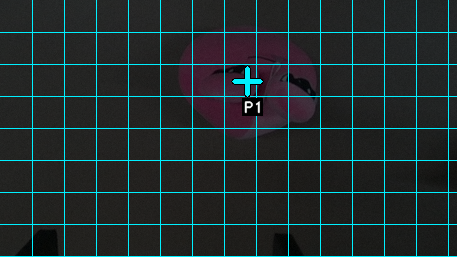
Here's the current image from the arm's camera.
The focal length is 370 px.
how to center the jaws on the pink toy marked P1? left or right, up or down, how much 0.07 m right and 0.08 m up
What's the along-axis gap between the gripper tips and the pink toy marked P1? 0.20 m
